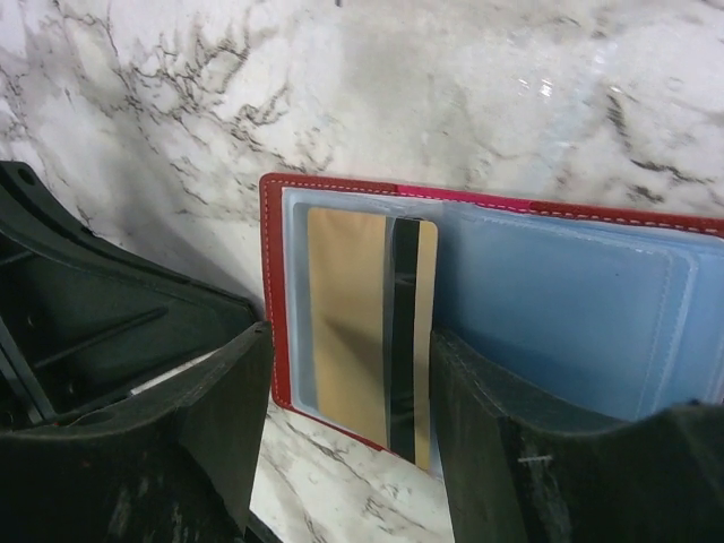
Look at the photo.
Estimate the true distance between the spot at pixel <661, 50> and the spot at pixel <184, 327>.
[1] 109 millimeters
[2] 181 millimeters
2
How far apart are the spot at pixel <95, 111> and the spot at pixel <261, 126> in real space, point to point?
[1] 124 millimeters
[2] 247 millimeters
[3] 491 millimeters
1
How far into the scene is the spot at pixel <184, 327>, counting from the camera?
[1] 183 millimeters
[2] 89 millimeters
1
